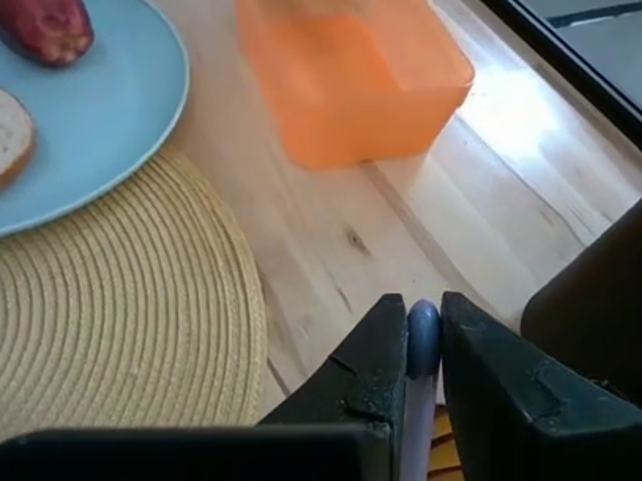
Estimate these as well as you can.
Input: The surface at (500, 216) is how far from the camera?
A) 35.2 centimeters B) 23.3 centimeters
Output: A)
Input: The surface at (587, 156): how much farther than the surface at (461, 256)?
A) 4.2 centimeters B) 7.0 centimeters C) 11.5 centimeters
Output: B)
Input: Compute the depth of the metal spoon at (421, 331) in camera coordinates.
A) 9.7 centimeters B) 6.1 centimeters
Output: A)
